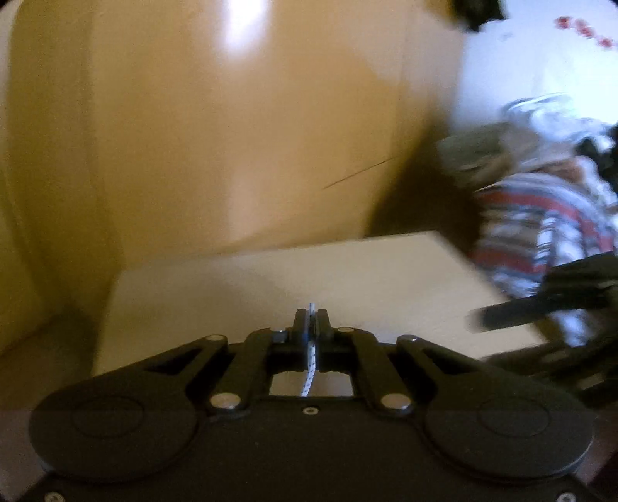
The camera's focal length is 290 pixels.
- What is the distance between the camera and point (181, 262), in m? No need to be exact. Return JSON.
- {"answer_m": 0.47}
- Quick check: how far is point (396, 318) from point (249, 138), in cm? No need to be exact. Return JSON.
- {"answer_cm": 38}
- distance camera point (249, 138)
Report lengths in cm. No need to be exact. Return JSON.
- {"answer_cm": 47}
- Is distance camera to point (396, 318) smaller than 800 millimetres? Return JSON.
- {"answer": true}
